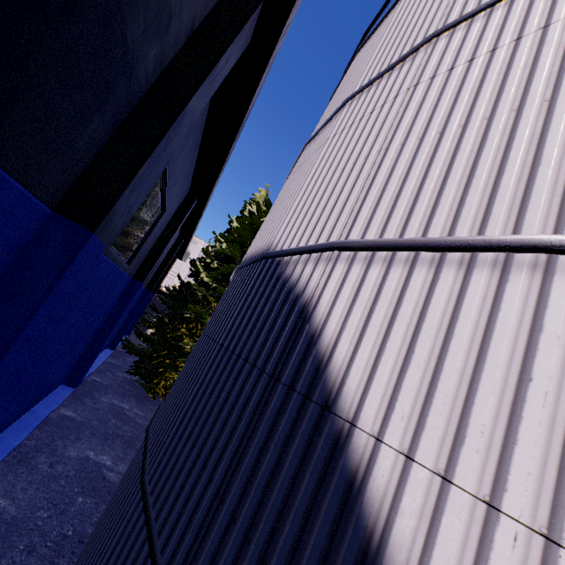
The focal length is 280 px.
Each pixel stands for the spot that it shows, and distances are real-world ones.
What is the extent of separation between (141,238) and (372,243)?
1015cm

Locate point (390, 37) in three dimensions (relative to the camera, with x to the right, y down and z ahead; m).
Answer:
(1.83, -4.16, 4.79)

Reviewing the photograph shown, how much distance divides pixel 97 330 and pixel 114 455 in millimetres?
5446

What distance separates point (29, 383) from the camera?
698 centimetres

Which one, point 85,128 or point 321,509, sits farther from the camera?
point 85,128

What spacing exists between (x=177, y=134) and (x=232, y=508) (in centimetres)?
511

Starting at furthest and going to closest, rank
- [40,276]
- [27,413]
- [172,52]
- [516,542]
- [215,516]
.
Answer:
[27,413] → [172,52] → [40,276] → [215,516] → [516,542]

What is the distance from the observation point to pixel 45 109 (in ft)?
8.20

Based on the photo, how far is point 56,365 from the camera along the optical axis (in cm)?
862

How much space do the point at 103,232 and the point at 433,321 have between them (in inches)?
169

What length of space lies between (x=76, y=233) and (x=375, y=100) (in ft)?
14.3

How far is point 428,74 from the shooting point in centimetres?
317

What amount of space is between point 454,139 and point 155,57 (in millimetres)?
3855

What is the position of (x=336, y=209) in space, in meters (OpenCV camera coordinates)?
(0.60, -0.80, 3.12)

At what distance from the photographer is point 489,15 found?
2.98 meters

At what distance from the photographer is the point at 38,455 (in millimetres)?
7090

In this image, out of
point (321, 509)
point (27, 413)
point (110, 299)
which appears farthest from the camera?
point (110, 299)

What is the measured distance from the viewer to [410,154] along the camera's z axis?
106 inches

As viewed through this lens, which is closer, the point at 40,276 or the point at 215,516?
the point at 215,516

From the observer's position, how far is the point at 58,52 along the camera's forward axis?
2289 mm

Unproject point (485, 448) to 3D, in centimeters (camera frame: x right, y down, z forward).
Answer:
(95, 78, 133)

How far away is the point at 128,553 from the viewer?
2.75 m
